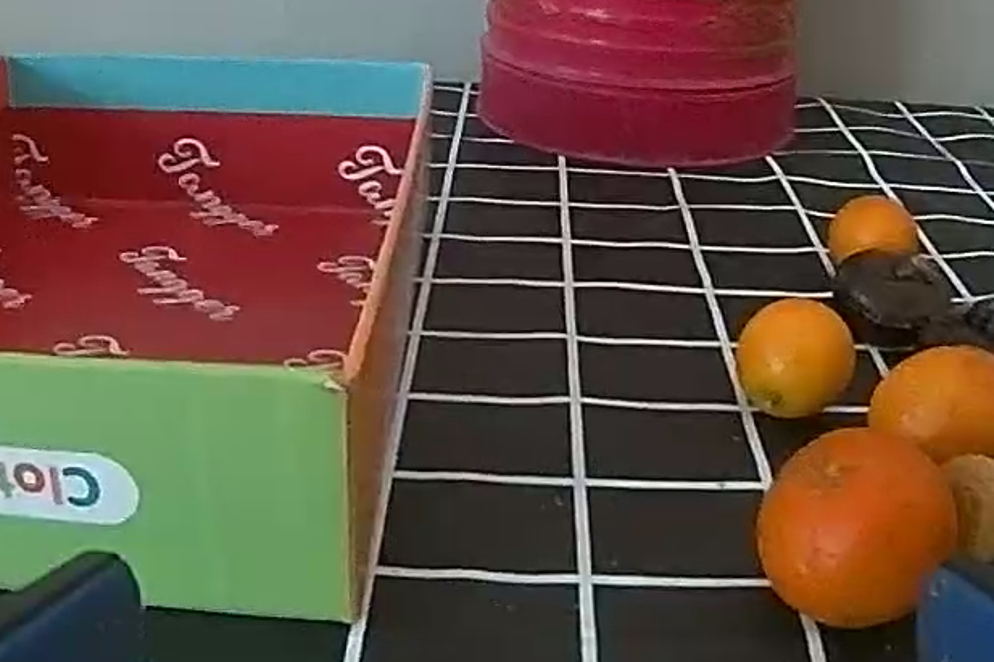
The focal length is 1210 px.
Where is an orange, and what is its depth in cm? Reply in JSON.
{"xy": [856, 522], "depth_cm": 23.0}
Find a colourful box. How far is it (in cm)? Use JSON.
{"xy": [95, 303], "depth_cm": 36.3}
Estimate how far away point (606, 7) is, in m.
0.51
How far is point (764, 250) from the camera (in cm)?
43.9
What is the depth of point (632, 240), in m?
0.44
